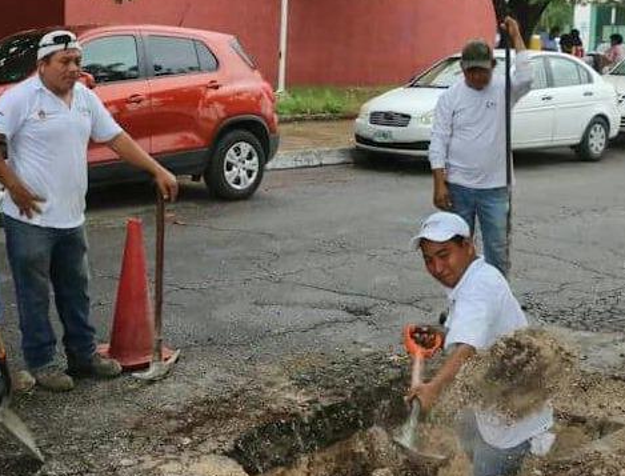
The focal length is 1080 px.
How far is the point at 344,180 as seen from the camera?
42.2 feet

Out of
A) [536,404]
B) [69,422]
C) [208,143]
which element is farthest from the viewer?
[208,143]

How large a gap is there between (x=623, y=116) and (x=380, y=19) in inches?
210

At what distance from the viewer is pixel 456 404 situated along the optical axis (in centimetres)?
413

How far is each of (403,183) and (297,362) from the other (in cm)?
707

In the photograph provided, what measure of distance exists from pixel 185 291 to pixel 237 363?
1552 mm

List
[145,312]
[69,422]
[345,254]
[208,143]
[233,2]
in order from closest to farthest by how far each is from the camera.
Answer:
[69,422] < [145,312] < [345,254] < [208,143] < [233,2]

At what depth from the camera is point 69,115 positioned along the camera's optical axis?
506 centimetres

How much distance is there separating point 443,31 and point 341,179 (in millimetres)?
9496

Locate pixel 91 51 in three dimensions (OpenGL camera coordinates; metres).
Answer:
(-2.03, 1.71, -9.90)

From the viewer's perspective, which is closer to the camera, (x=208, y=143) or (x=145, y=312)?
(x=145, y=312)

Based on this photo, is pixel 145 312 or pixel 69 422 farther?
pixel 145 312

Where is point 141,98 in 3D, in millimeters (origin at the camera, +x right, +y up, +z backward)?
(-1595, 1309, -10089)

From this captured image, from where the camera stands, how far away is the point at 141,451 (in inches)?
182

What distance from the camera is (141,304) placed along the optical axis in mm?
5823

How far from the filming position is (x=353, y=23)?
64.8 ft

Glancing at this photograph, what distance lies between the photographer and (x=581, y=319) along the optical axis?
712 centimetres

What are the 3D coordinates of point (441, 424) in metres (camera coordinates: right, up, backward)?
(0.56, -0.81, -4.71)

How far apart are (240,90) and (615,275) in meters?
4.45

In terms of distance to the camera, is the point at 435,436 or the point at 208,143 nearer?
the point at 435,436

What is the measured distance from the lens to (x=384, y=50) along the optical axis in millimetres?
20455

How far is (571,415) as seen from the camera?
5408mm

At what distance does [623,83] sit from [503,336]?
47.6ft
